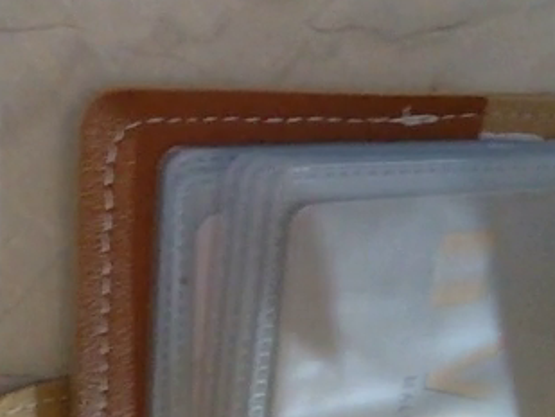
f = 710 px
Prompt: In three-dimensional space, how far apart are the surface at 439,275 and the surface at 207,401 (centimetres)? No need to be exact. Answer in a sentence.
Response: The Euclidean distance from the surface at 439,275 to the surface at 207,401 measures 4 centimetres.

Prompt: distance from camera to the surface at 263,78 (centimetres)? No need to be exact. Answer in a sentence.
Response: Seen from the camera, the surface at 263,78 lies at a depth of 9 centimetres.

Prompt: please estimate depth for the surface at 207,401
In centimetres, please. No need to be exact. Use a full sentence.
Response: The camera's distance to the surface at 207,401 comes out to 10 centimetres.

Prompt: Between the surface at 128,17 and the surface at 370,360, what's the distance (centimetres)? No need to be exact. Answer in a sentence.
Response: The real-world distance between the surface at 128,17 and the surface at 370,360 is approximately 6 centimetres.

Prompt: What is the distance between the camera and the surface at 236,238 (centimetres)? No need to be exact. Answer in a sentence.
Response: The photo places the surface at 236,238 at a depth of 9 centimetres.

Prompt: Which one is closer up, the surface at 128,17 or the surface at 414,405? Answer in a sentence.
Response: In this photo, of the surface at 128,17 and the surface at 414,405, the one closer to the camera is the surface at 128,17.

